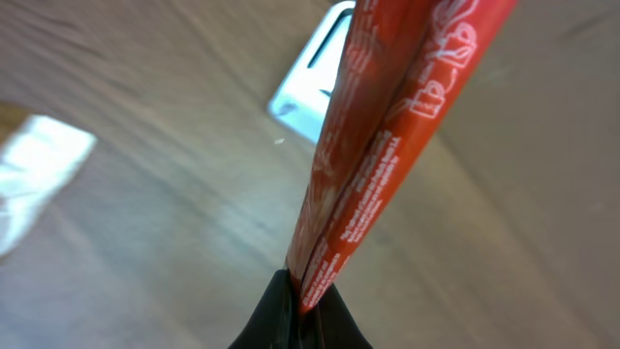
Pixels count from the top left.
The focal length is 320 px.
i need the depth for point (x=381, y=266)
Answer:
The camera is 36.6 cm from point (x=381, y=266).
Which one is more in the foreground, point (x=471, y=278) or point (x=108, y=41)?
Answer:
Point (x=108, y=41), it seems.
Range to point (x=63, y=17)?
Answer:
It's roughly 28.8 cm from the lens.
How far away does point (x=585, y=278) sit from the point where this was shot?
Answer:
I'd estimate 41.7 cm.
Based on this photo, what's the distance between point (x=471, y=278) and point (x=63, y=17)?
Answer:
About 53.6 cm apart.
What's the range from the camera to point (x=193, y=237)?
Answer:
Around 30.0 cm.
